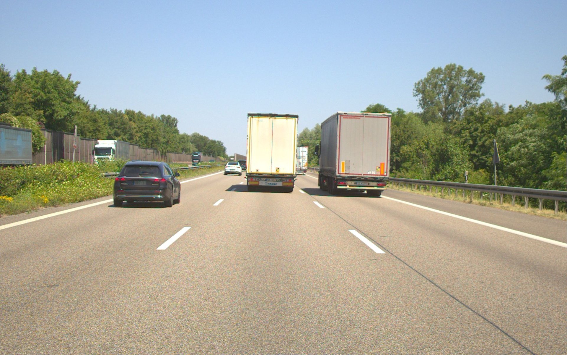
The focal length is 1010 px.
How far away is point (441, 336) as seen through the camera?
8940 millimetres

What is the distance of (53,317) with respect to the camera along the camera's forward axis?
9.79 metres

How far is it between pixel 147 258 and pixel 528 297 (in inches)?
253

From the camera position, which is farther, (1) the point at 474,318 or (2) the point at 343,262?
(2) the point at 343,262

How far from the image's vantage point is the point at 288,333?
29.8 ft

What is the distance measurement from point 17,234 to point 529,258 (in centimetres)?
1000

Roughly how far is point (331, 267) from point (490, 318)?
488 centimetres

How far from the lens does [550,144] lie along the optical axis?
44178 mm

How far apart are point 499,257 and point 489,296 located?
17.1 ft

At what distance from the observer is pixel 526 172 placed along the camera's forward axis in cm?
4705

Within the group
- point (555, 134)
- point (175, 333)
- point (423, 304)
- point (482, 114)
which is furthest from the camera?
point (482, 114)

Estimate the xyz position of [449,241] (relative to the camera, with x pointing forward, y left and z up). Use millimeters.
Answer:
(20334, -3363, -1356)

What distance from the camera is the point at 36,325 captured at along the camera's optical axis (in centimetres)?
940

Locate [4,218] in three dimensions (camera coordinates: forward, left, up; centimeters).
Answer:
(2551, 699, -111)

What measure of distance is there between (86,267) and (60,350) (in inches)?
246

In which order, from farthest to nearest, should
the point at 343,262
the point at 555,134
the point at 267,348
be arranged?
1. the point at 555,134
2. the point at 343,262
3. the point at 267,348

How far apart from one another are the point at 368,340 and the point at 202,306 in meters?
2.55

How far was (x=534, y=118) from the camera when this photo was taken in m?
51.5

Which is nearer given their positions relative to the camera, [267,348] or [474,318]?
[267,348]

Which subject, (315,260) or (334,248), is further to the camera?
(334,248)

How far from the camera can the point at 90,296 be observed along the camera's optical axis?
11.3 m

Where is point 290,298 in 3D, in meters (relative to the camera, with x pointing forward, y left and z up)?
(11.34, -0.10, -1.39)

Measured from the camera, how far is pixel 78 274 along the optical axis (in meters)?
13.5
